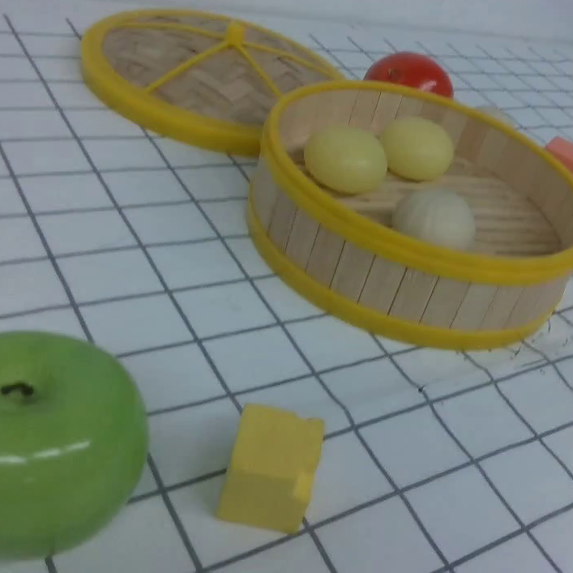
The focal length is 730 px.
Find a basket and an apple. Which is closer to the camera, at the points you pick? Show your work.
Basket: at (434, 296), depth ≈ 40.0 cm
Apple: at (23, 420), depth ≈ 22.9 cm
Depths: 22.9 < 40.0
Answer: apple
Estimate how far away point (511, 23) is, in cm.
97.9
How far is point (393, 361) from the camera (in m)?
0.41
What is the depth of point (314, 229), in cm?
40.3
